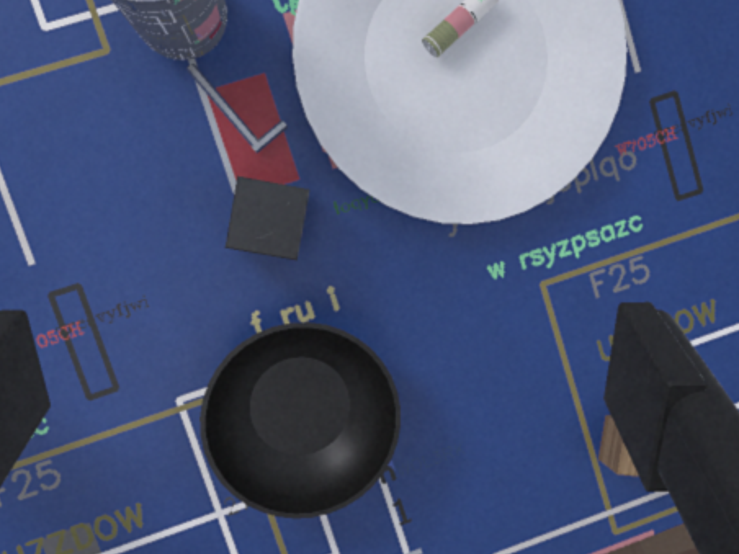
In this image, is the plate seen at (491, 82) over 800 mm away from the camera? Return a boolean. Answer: false
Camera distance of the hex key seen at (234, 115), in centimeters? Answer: It's roughly 43.3 cm from the lens.
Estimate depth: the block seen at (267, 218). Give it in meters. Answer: I'd estimate 0.406 m.
